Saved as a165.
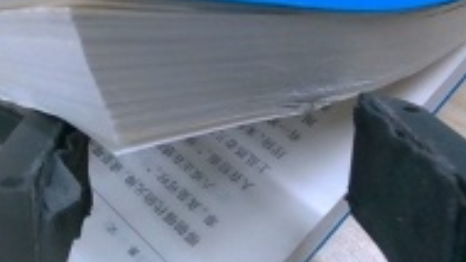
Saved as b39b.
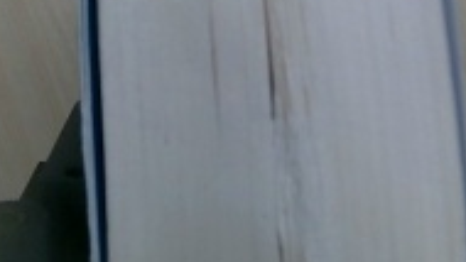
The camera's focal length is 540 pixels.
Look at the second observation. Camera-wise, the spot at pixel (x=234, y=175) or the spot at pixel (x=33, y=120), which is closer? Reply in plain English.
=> The spot at pixel (x=234, y=175) is closer to the camera.
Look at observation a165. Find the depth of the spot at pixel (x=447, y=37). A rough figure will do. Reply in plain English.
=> It's 15 centimetres away.
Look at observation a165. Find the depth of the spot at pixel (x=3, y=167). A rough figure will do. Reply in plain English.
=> Roughly 7 centimetres from the viewpoint.
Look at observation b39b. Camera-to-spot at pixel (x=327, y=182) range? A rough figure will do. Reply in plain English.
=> Estimated at 7 centimetres.
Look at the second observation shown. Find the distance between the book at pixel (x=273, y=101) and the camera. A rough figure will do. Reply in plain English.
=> Roughly 7 centimetres from the viewpoint.
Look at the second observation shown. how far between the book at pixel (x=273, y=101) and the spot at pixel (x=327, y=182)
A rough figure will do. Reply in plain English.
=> Roughly 1 centimetre.
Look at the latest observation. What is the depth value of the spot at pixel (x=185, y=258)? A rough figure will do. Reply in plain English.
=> That's 6 centimetres.
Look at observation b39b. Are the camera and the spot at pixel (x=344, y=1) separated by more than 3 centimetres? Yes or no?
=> Yes
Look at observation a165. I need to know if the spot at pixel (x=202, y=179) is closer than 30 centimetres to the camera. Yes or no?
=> Yes
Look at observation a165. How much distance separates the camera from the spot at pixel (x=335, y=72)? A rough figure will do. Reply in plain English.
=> 14 centimetres from the camera.
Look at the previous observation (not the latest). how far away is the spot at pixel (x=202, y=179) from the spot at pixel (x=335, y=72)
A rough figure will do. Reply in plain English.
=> Roughly 5 centimetres.
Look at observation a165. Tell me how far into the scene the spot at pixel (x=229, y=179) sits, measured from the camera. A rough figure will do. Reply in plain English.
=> About 15 centimetres.
